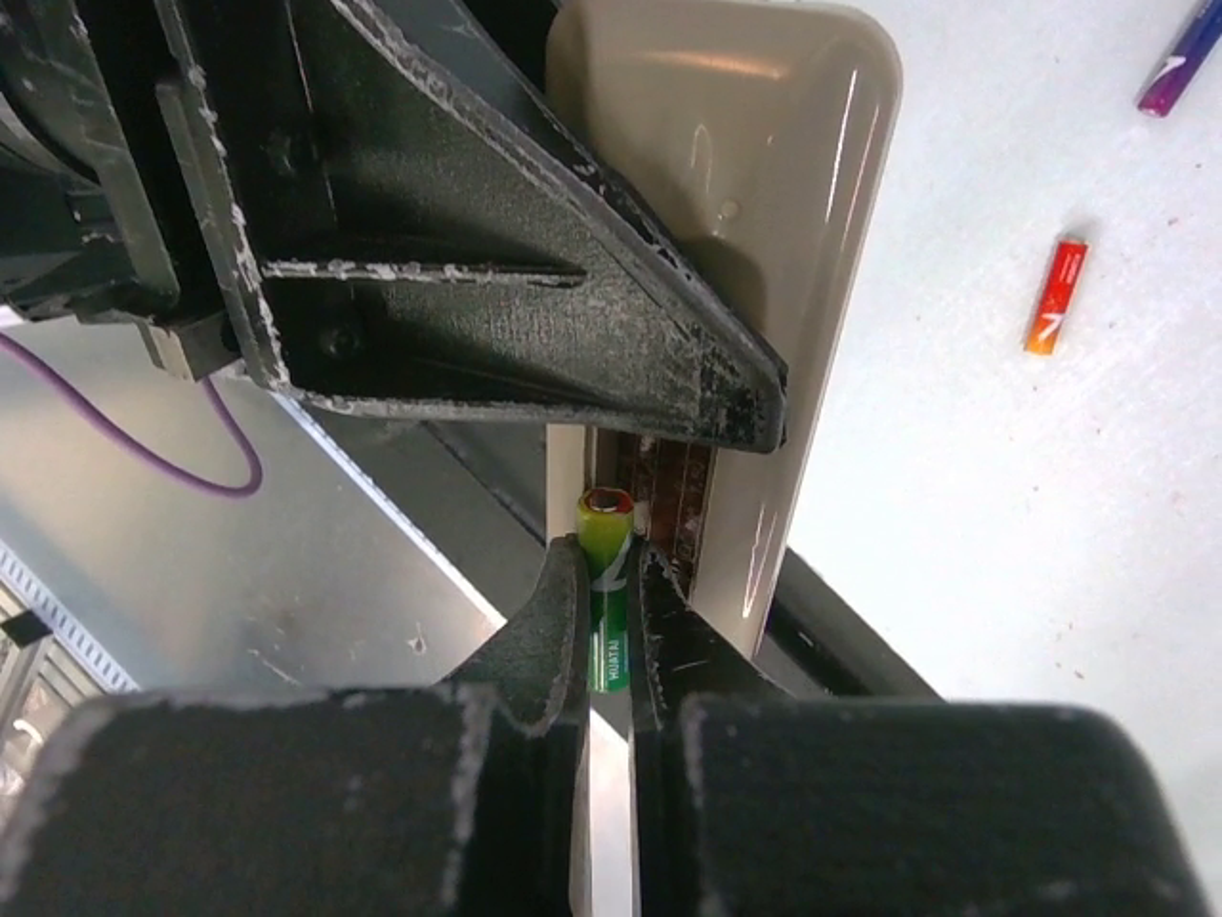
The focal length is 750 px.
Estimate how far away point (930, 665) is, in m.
0.36
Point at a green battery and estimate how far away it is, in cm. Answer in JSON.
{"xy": [604, 511], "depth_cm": 12.9}
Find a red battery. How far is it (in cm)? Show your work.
Pixel: (1072, 249)
Edge pixels: (1037, 354), (1076, 238)
Size in pixels = √((1076 − 1037)² + (354 − 238)²) = 122 px
Real size ≈ 4.5 cm
Depth = focal length × real size ÷ size in pixels = 750 × 4.5 ÷ 122 = 27.7 cm
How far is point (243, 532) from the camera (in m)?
0.52
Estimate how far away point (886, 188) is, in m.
0.30
